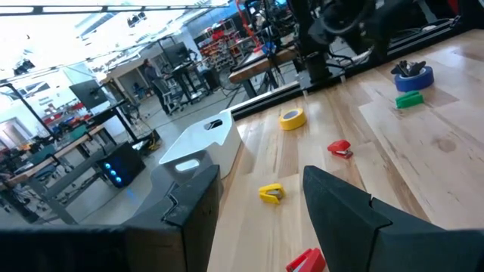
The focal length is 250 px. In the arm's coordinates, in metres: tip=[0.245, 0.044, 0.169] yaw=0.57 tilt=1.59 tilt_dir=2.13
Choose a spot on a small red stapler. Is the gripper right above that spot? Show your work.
Small red stapler: pixel (338, 147)
Where the gripper would land: below the image
Error right in the image ≈ 0.091 m
Error up in the image ≈ 0.280 m
Image right, in the arm's axes = (cos(yaw), sin(yaw)) = (cos(0.57), sin(0.57)) = (0.842, 0.540)
Image up, in the arm's axes = (-sin(yaw), cos(yaw)) = (-0.540, 0.842)
Move = error right × image right + error up × image up = 0.091 × (0.842, 0.540) + 0.280 × (-0.540, 0.842) = (-0.075, 0.285) m
Goal = tip + move = (0.245, 0.044) + (-0.075, 0.285) = (0.170, 0.329) m
Distance to move = √((-0.075)² + 0.285²) = 0.295 m
Lined up (within 0.02 m)? 0.295 ≥ 0.02, so no
